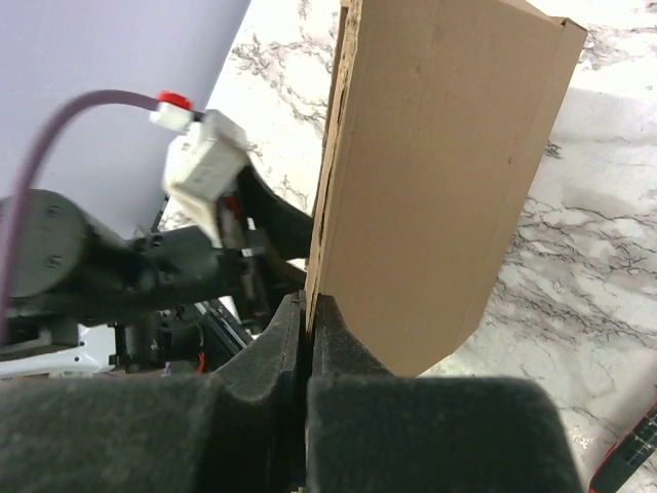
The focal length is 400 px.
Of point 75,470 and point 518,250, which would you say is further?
point 518,250

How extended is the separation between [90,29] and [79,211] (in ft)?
1.73

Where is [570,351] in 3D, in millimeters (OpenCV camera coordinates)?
(205, 88, 342)

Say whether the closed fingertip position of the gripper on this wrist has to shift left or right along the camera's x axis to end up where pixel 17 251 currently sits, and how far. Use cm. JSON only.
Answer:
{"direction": "left", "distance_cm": 15.0}

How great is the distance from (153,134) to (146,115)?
3.5cm

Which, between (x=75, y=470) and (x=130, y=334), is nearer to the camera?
(x=75, y=470)

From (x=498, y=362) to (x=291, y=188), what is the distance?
338mm

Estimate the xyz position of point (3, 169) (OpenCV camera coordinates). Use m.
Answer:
(-0.494, -0.120, 0.598)

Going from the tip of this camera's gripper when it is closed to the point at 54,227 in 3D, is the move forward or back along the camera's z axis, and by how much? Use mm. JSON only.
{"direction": "forward", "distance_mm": 55}

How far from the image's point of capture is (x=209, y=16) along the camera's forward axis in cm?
67.9

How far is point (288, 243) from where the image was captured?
1.140 ft

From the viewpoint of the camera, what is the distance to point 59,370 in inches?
17.92

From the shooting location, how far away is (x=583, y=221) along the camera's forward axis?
346 millimetres

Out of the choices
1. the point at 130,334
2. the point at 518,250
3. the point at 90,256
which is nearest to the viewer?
the point at 90,256

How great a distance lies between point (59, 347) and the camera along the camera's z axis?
0.27 meters

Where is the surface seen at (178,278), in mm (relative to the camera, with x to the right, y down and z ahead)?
(-103, 20, 270)

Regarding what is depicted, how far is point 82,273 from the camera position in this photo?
21.0cm

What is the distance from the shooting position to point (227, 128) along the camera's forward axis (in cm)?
22.9

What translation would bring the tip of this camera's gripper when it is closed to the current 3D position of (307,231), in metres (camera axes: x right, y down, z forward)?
(-0.015, -0.035, 0.197)

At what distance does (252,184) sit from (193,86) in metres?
0.51

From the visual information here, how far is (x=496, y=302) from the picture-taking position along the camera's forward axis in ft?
1.25

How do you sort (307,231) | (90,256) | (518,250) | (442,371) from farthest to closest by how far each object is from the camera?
1. (442,371)
2. (518,250)
3. (307,231)
4. (90,256)

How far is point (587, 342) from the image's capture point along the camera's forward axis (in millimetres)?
335

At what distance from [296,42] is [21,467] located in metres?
0.64

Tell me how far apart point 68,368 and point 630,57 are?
64.7cm

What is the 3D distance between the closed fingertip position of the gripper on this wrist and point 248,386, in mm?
82
